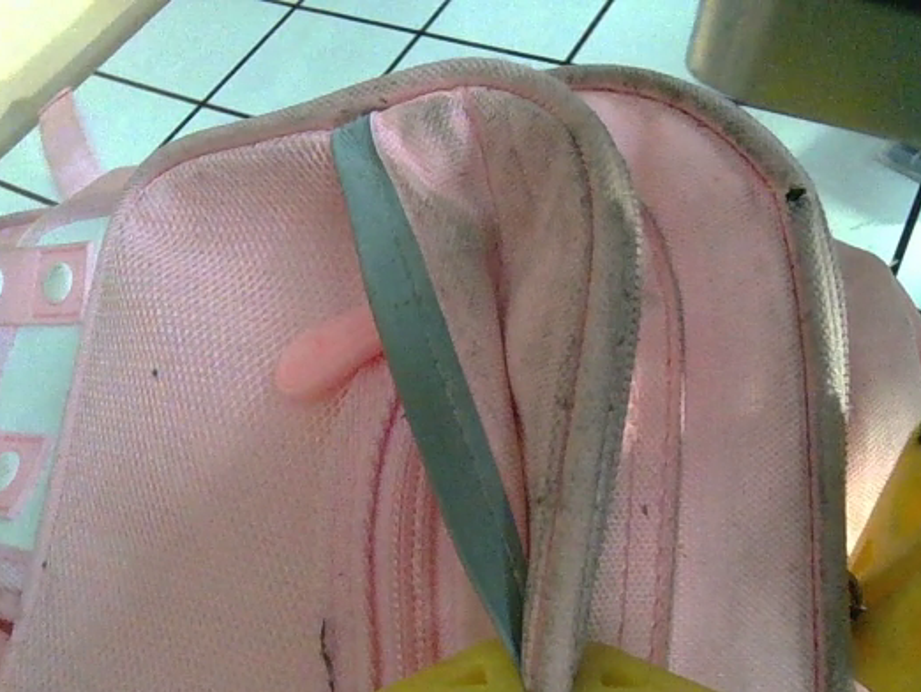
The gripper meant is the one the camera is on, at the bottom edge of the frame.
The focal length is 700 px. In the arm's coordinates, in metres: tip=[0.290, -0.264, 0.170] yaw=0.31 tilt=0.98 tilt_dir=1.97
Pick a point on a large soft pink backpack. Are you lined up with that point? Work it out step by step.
Large soft pink backpack: pixel (667, 389)
Spot straight below the gripper: (531, 681)
Error right in the image ≈ 0.022 m
Error up in the image ≈ 0.046 m
Image right, in the arm's axes = (cos(yaw), sin(yaw)) = (cos(0.31), sin(0.31)) = (0.952, 0.305)
Image up, in the arm's axes = (-sin(yaw), cos(yaw)) = (-0.305, 0.952)
Move = error right · image right + error up · image up = 0.022 · (0.952, 0.305) + 0.046 · (-0.305, 0.952) = (0.007, 0.051) m
New position = tip + move = (0.290, -0.264) + (0.007, 0.051) = (0.297, -0.213) m
Distance to move = √(0.007² + 0.051²) = 0.051 m
Lined up (within 0.02 m)? 0.051 ≥ 0.02, so no
